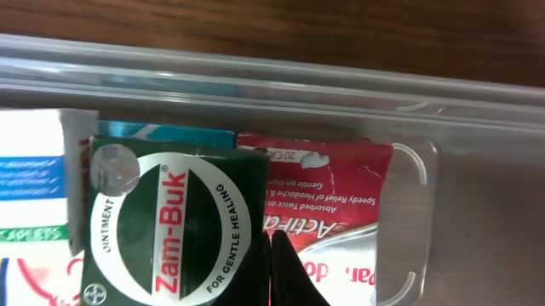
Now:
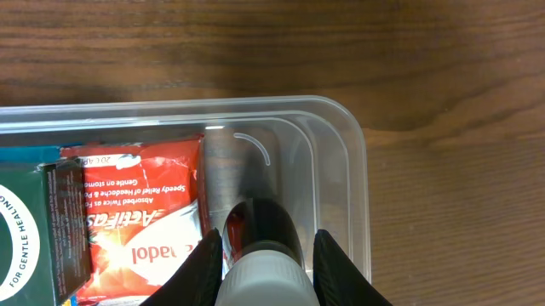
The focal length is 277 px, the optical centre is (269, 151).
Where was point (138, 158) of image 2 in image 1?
[326, 158]
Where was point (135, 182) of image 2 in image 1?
[320, 186]
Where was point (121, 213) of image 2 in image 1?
[295, 219]
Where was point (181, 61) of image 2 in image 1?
[348, 55]
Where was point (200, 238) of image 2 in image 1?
[376, 262]
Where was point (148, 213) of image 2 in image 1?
[326, 224]
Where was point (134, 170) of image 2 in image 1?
[321, 172]
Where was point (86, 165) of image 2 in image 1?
[269, 158]
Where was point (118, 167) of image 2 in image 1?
[303, 166]
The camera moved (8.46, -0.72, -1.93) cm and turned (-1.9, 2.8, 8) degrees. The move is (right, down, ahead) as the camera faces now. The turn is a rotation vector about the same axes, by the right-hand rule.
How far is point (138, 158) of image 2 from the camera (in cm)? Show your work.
Same point in image 1: (326, 158)
Lens distortion: small
With the camera's turn undone = (326, 158) rotated by (1.9, -2.8, -8) degrees = (312, 142)
Parallax in x = 312 - 138 = 174 px
Pixels from centre = 312 - 269 = 43 px
Depth = (focal length * move right - pixels from centre * move ahead) / parallax = (277 * 8.46 - 43 * (-1.93)) / 174 = (2343.42 - (-82.99)) / 174 = 2426.41 / 174 = 13.9 cm
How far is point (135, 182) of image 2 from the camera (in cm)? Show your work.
Same point in image 1: (320, 186)
Lens distortion: small
With the camera's turn undone = (320, 186) rotated by (1.9, -2.8, -8) degrees = (310, 170)
Parallax in x = 310 - 135 = 175 px
Pixels from centre = 310 - 269 = 41 px
Depth = (focal length * move right - pixels from centre * move ahead) / parallax = (277 * 8.46 - 41 * (-1.93)) / 175 = (2343.42 - (-79.13)) / 175 = 2422.55 / 175 = 13.8 cm
